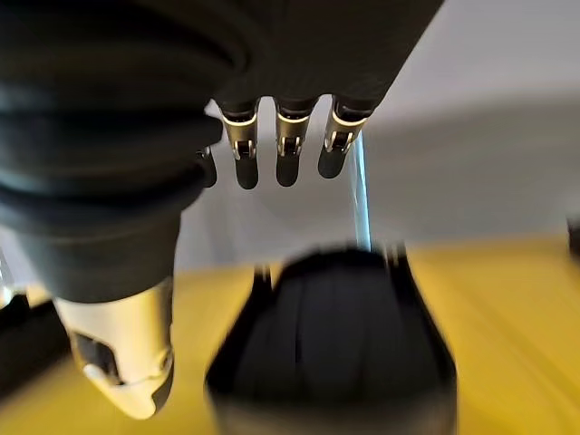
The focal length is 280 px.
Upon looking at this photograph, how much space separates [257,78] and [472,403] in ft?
0.811

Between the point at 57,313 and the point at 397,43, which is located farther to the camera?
the point at 57,313

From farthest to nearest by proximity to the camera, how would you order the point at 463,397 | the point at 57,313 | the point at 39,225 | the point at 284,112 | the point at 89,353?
the point at 57,313, the point at 463,397, the point at 284,112, the point at 89,353, the point at 39,225

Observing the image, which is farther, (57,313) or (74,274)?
(57,313)

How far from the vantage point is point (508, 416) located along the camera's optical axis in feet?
0.606

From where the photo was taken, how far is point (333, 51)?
66 millimetres

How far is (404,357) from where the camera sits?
0.658ft

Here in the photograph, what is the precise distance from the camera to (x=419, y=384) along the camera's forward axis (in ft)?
0.591

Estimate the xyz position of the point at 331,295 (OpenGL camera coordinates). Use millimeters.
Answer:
(51, -60, -266)

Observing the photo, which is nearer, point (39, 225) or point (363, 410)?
point (39, 225)

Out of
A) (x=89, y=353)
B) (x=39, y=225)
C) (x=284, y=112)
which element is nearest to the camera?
(x=39, y=225)

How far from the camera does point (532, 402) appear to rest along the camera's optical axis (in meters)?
0.191

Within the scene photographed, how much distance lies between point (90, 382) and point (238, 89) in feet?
1.129

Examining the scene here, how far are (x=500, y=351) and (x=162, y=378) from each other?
272mm

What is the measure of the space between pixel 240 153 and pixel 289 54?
112 millimetres

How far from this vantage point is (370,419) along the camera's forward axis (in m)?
0.167

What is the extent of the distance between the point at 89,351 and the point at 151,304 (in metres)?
0.019

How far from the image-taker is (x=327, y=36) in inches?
2.38

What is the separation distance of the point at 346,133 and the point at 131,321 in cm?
12.6

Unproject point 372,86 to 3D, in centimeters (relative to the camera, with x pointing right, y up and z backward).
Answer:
(2.8, 4.2, -8.3)

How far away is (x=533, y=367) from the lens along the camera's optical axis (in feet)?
0.706

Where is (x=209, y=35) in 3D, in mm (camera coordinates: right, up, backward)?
(-11, 33, -49)

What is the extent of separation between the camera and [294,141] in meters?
0.167
